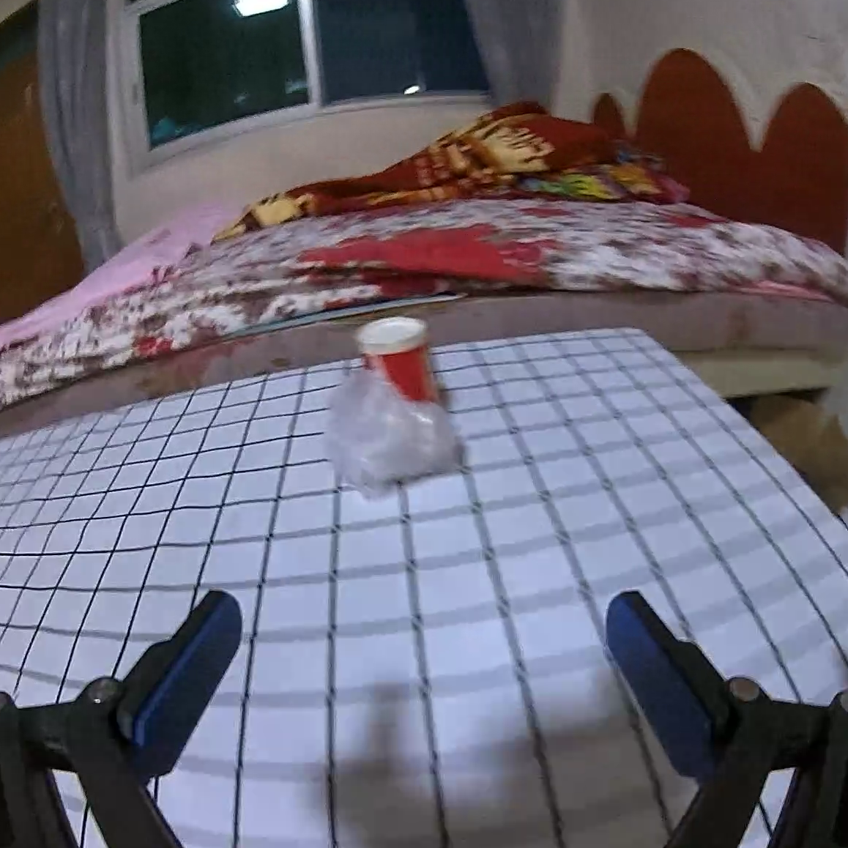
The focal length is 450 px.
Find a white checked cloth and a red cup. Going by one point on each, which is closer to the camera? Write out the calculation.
White checked cloth: pixel (422, 734), depth ≈ 17.3 cm
Red cup: pixel (394, 343), depth ≈ 31.1 cm
Depths: 17.3 < 31.1
Closer: white checked cloth
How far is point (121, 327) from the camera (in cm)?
48.5
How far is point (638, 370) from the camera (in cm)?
39.8
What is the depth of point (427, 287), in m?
0.509
